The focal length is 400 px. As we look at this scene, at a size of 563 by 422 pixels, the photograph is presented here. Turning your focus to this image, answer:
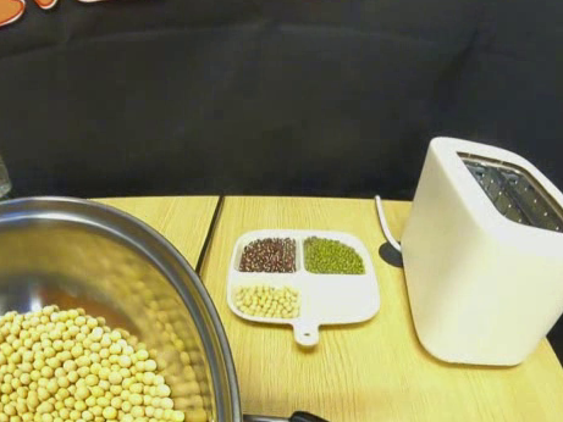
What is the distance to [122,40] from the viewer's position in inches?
21.37

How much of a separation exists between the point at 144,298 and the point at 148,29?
53.7 cm

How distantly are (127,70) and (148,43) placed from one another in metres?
0.063

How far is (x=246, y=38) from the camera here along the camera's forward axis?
562 mm

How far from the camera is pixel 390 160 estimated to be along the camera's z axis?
72.5 cm

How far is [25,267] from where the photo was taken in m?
0.205

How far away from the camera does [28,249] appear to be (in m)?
0.200

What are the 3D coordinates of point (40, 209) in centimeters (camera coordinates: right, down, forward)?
(-13.5, -0.7, 19.2)

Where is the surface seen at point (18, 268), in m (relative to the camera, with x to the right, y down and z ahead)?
(-0.166, 0.035, 0.205)

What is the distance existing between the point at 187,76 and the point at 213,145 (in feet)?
0.500

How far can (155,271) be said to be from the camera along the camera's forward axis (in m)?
0.169

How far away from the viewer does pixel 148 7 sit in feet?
1.666

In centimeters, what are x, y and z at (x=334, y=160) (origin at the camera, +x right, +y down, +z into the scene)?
(9.8, -10.9, 72.1)

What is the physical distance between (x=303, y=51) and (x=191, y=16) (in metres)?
0.188

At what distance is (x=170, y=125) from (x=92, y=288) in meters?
0.503

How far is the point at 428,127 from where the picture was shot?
67.5 cm

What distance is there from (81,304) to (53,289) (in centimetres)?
2.3

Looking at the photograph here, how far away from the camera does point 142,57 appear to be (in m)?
0.568
